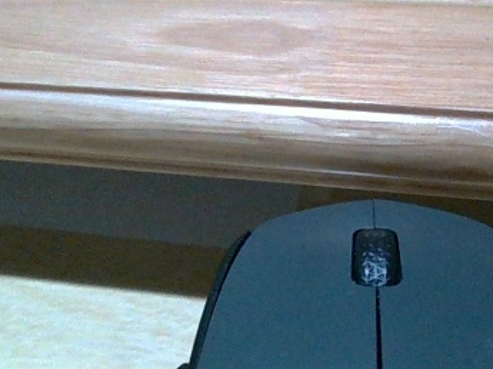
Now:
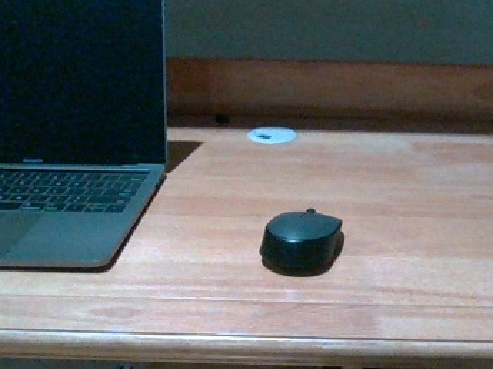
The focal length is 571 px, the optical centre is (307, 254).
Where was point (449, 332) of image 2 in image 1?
out of view
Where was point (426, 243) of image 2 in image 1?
out of view
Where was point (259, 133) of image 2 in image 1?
out of view
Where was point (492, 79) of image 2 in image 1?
out of view
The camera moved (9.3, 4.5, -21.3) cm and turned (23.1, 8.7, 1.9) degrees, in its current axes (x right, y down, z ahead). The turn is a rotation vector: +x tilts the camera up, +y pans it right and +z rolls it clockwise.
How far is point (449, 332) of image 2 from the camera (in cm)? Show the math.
Match in image 1: out of view, so can't triangulate
Estimated depth ~ 37.9 cm
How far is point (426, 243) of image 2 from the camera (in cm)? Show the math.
Match in image 1: out of view, so can't triangulate
Estimated depth ~ 48.7 cm
